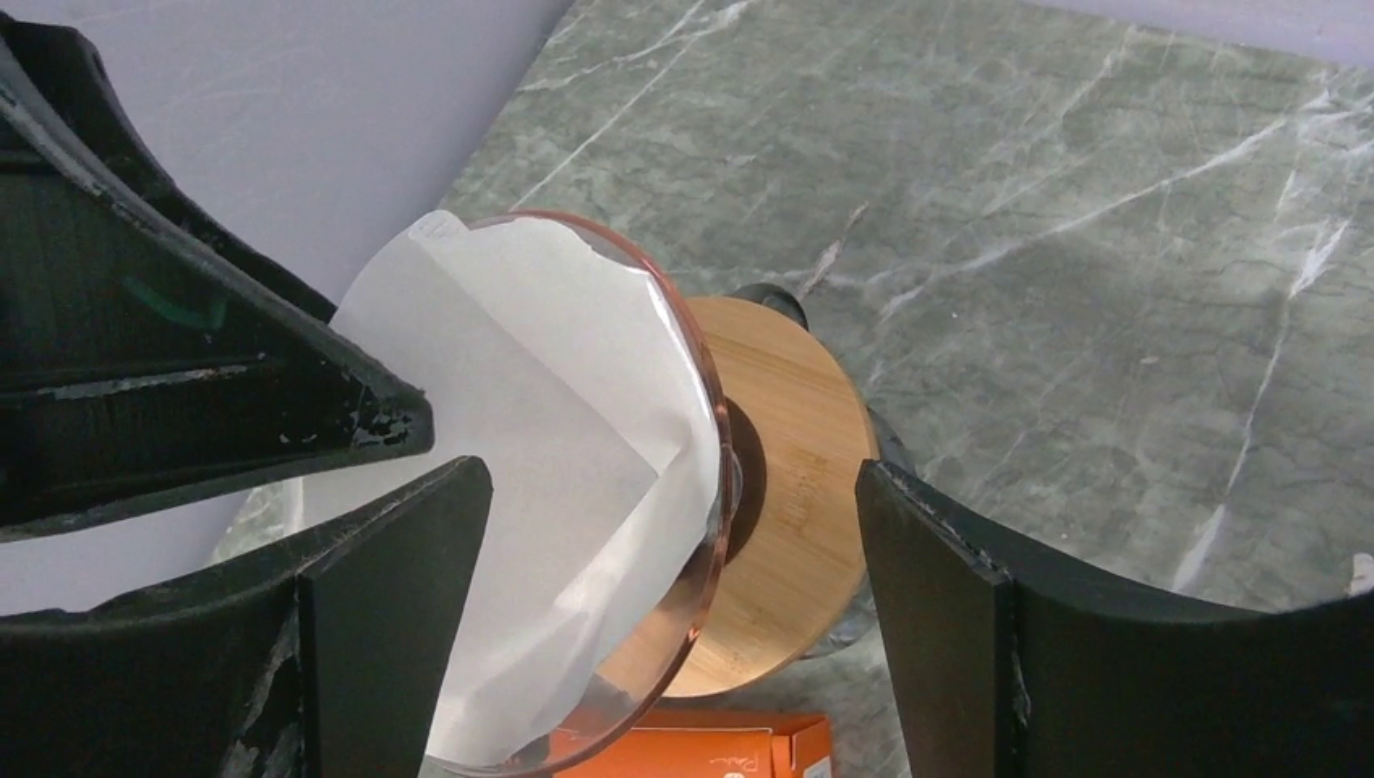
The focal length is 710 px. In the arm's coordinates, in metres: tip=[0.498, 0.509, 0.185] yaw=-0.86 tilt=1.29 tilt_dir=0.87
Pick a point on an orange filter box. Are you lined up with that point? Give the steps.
Orange filter box: at (684, 744)
Where the gripper would land if it went straight down: (672, 474)
Error right in the image: about -0.058 m
Error up in the image: about -0.063 m
Image right, in the arm's axes = (cos(yaw), sin(yaw)) = (cos(-0.86), sin(-0.86)) = (0.652, -0.758)
Image up, in the arm's axes = (-sin(yaw), cos(yaw)) = (0.758, 0.652)
Move = error right * image right + error up * image up = -0.058 * (0.652, -0.758) + (-0.063) * (0.758, 0.652) = (-0.086, 0.003) m
Target = tip + move = (0.498, 0.509) + (-0.086, 0.003) = (0.412, 0.512) m
Length of the move = sqrt((-0.086)^2 + 0.003^2) = 0.086 m
Lined up (within 0.02 m)? 0.086 >= 0.02, so no
